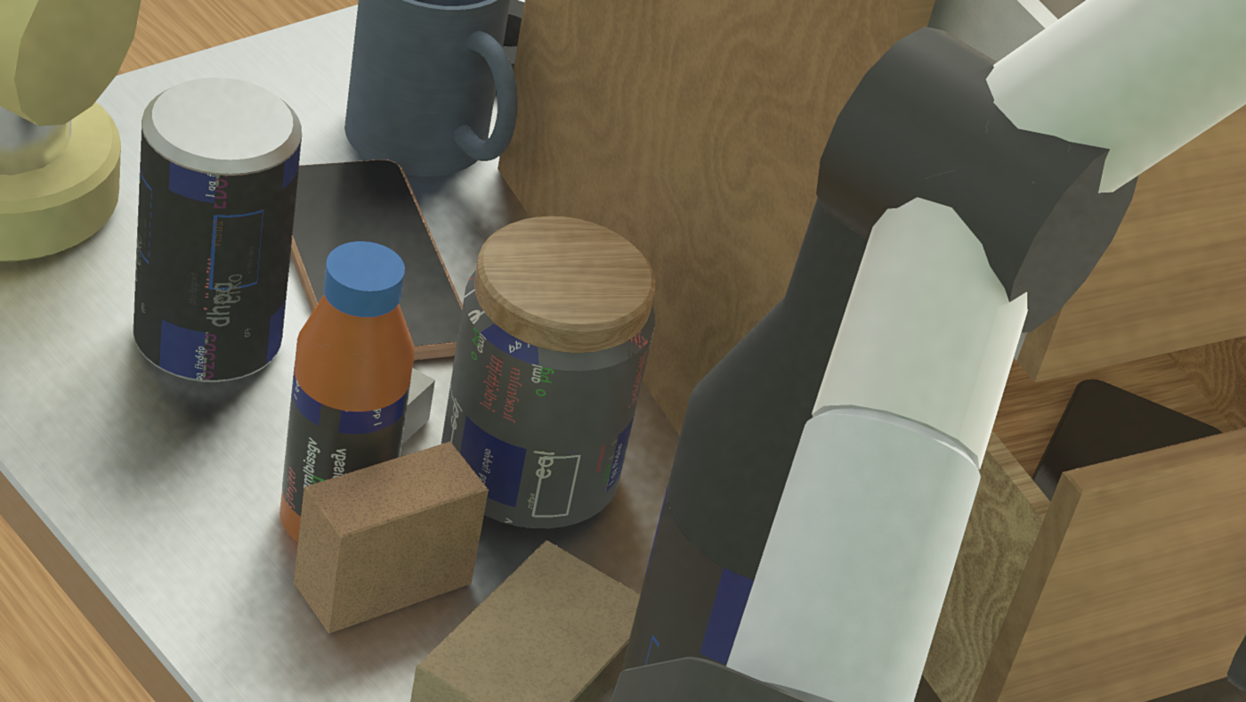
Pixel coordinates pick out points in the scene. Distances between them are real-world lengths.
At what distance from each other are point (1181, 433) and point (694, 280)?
24.3 centimetres

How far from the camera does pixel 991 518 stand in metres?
0.89

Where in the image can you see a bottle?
[348,375]

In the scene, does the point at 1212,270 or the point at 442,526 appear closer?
the point at 1212,270

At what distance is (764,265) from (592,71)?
16.0 cm

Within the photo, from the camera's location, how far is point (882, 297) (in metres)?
0.55

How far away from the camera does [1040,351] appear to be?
0.84 m

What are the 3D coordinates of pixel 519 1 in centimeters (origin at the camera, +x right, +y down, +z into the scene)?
(-5.6, -19.0, 127.3)

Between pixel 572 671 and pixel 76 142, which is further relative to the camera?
pixel 76 142

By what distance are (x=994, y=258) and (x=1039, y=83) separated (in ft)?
0.14

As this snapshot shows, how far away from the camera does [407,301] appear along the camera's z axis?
1083 mm

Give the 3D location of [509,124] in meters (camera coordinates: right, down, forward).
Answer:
(-0.054, -0.108, 1.123)

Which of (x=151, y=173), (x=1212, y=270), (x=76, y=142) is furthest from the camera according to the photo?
(x=76, y=142)

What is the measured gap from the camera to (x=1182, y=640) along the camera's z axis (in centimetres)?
93.7

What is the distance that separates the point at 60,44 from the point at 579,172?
0.24m

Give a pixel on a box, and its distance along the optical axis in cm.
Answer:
(389,535), 91.4 cm

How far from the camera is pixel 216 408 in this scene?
3.347ft

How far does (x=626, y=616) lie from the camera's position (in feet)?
3.07

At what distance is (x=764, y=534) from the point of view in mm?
769
